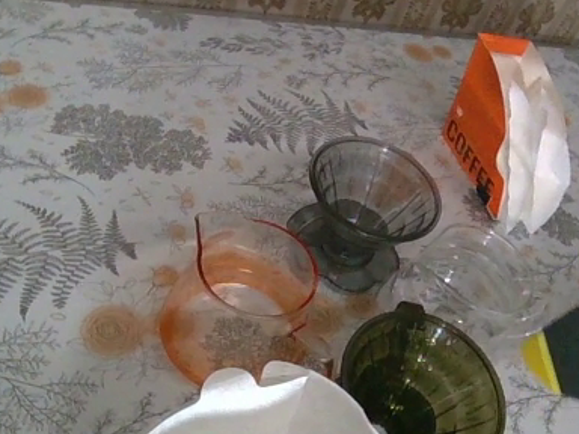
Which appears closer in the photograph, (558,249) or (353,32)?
(558,249)

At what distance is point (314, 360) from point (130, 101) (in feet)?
0.965

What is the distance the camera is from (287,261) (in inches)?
16.01

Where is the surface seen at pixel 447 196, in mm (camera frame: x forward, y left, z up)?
(581, -159, 20)

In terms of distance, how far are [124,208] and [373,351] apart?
227 mm

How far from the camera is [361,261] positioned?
19.11 inches

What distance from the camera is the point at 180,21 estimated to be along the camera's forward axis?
2.147 feet

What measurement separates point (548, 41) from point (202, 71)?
23.86 inches

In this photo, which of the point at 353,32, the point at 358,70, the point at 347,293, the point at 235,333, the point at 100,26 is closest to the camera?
the point at 235,333

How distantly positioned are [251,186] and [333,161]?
0.094 meters

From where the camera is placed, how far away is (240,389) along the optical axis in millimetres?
186

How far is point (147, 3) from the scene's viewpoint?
67.8 cm

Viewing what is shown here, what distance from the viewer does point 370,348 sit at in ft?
1.212

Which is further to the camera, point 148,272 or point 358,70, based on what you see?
point 358,70

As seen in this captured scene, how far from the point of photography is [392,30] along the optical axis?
2.594ft

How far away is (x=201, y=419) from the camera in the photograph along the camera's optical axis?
0.593 feet

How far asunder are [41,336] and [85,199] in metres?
0.121

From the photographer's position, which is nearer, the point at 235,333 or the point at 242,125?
the point at 235,333

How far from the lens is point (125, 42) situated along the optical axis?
1.990 ft

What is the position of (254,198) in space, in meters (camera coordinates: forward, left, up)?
(0.515, 0.030, 0.016)

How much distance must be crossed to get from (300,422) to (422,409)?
0.217 meters

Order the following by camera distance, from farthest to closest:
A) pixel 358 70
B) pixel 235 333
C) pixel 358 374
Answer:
pixel 358 70 > pixel 235 333 > pixel 358 374

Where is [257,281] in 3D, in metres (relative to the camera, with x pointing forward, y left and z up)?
(0.443, 0.024, -0.048)
